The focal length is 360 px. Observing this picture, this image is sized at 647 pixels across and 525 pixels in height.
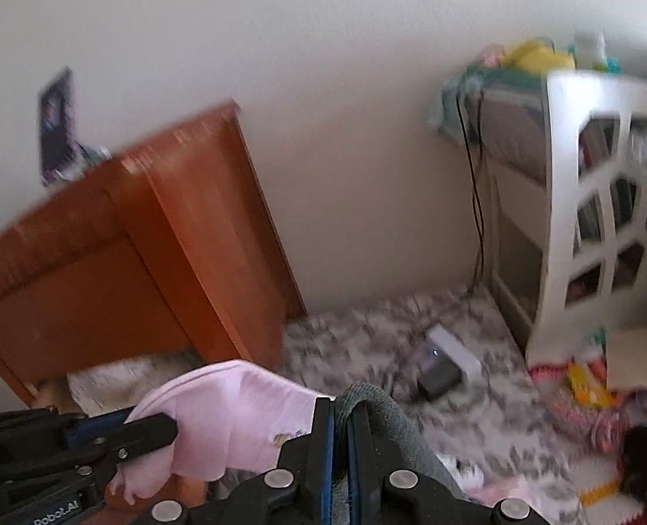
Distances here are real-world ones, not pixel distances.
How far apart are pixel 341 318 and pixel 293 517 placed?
68.4 centimetres

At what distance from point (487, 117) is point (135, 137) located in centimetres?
61.3

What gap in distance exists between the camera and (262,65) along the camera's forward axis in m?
0.551

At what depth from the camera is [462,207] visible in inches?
26.63

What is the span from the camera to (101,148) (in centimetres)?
60.8

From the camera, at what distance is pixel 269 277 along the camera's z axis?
0.657 meters

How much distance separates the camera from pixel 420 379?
522 millimetres

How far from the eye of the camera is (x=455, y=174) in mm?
643

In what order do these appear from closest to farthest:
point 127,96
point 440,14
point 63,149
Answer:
point 63,149 < point 440,14 < point 127,96

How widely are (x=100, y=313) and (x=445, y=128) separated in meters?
0.544

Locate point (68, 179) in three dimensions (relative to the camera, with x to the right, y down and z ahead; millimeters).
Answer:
(-309, -113, 354)

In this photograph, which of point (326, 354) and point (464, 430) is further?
point (326, 354)

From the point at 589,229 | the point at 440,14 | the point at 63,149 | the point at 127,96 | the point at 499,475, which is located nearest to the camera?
the point at 63,149

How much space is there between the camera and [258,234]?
0.654m

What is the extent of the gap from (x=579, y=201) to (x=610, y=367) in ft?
0.901

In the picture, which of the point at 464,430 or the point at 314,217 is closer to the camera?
the point at 464,430

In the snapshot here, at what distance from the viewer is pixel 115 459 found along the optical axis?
124mm

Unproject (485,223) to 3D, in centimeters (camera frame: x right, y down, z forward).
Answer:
(33.0, -8.7, 68.5)

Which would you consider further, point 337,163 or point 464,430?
point 337,163

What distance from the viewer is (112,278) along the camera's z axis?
31.9 centimetres

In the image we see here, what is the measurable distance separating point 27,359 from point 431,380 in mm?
617

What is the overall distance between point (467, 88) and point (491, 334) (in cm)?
42.6

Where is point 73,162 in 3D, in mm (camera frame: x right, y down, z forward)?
(-294, -129, 342)
